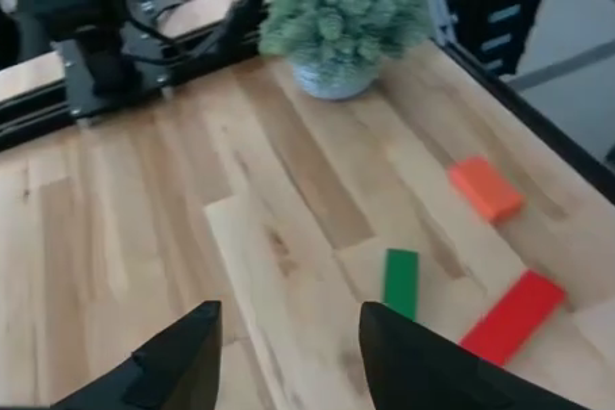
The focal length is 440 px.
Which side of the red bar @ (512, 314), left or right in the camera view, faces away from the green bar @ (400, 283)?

right

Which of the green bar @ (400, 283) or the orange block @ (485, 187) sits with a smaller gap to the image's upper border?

the orange block

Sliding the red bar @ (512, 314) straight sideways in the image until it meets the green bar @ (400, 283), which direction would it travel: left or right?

left

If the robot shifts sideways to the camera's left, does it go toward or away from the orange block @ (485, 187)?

away from

